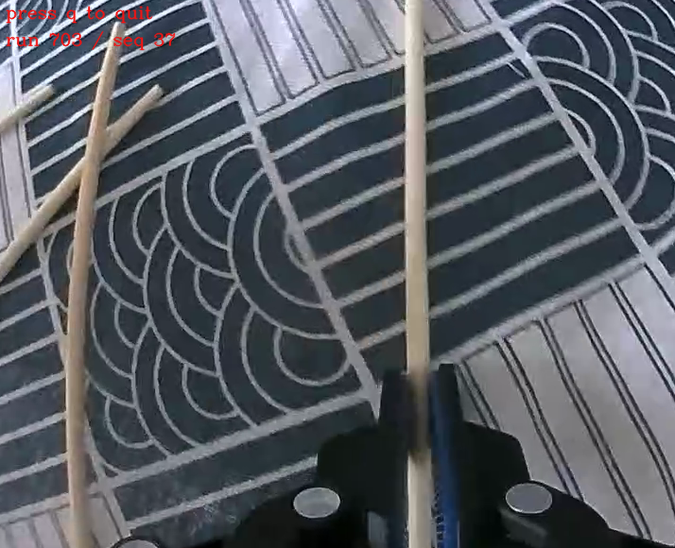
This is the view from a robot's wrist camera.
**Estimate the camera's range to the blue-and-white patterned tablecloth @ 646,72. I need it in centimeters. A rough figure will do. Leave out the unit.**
14

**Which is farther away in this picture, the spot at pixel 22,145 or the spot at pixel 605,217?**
spot at pixel 22,145

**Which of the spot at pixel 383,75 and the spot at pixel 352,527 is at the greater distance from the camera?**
spot at pixel 383,75

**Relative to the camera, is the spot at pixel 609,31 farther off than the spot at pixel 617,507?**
yes

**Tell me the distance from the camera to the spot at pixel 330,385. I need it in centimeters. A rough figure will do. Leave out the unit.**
13

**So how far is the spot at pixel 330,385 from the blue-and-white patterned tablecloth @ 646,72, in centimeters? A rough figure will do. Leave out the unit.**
12

